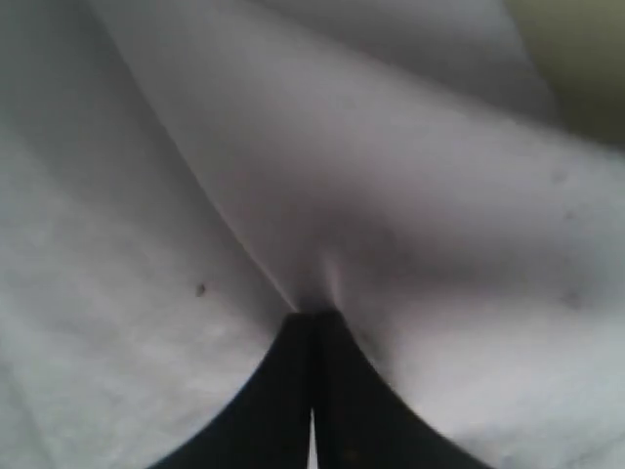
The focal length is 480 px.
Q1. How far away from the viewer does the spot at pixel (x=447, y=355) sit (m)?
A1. 0.121 m

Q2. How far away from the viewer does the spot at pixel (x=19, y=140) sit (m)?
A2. 0.106 m

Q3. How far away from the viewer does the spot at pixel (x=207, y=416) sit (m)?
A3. 0.121 m

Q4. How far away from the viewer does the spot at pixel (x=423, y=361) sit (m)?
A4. 0.122 m

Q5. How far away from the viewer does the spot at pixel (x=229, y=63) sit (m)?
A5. 0.103 m

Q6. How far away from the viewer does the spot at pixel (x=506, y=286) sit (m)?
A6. 0.116 m

